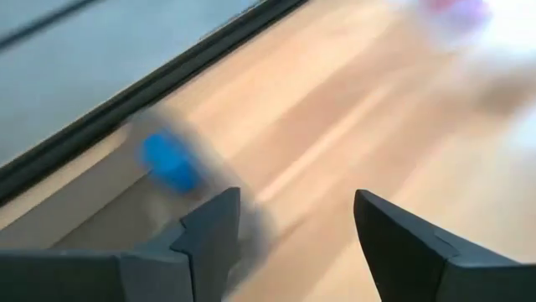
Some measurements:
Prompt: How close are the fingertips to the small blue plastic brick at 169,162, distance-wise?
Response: 14.9cm

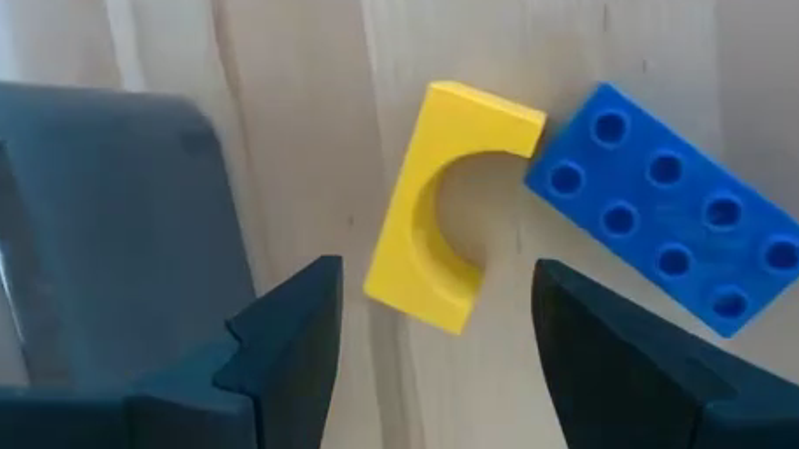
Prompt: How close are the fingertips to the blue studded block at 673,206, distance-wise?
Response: 9.3cm

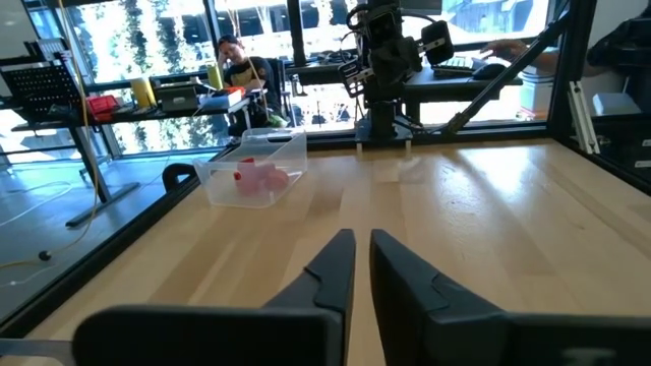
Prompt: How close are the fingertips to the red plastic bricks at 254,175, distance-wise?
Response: 42.7cm

